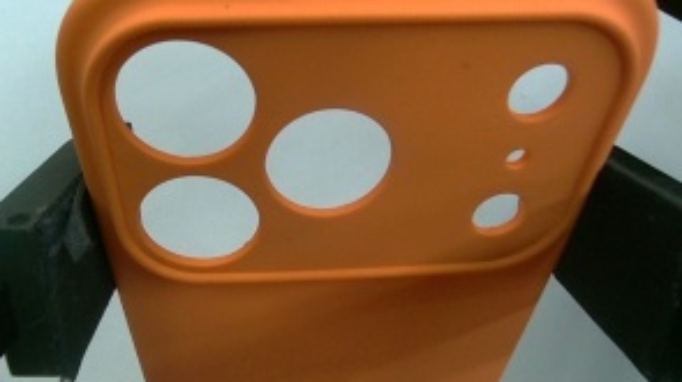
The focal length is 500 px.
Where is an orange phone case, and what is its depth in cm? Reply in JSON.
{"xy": [350, 322], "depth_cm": 8.2}
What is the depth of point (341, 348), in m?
0.086
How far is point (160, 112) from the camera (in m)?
0.249
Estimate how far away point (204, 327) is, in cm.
8.2
